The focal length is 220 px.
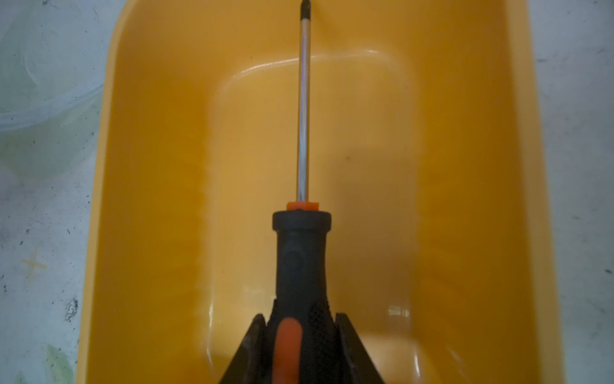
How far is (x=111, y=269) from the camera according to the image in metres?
0.097

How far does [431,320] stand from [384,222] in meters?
0.053

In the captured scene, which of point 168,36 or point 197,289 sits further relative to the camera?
point 197,289

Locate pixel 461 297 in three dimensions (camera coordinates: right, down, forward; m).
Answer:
(0.070, 0.039, 0.093)

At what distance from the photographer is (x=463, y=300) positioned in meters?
0.092

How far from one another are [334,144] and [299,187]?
55 mm

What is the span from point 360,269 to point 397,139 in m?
0.076

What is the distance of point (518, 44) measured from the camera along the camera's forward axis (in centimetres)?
6.4

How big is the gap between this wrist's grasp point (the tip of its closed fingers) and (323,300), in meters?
0.021

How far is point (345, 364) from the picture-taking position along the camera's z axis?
0.068 metres

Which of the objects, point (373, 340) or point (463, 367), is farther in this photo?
point (373, 340)

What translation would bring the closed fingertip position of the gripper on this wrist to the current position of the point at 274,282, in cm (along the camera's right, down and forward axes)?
(-1.7, -0.1, 4.5)

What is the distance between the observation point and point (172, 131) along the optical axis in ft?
0.411

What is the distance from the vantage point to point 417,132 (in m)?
0.125

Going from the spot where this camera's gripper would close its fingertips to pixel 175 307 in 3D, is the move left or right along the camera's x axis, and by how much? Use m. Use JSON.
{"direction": "left", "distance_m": 0.074}

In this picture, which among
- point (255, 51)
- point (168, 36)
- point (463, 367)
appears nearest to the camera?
point (463, 367)

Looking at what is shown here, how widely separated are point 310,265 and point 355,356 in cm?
3.1

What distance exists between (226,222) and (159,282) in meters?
0.048

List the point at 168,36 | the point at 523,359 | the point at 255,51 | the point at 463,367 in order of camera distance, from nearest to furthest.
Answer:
the point at 523,359, the point at 463,367, the point at 168,36, the point at 255,51

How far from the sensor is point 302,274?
0.082 metres

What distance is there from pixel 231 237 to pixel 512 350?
5.53 inches

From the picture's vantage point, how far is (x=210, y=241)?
0.148 m

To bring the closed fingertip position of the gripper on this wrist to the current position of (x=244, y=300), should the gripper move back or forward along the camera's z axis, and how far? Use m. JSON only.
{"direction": "forward", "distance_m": 0.048}

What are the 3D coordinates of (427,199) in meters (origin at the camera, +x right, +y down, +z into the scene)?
(0.070, 0.000, 0.119)

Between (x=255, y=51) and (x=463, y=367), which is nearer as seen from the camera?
(x=463, y=367)

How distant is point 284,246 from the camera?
0.280 feet

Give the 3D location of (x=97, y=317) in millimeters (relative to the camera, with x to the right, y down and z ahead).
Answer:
(-87, 47, 91)
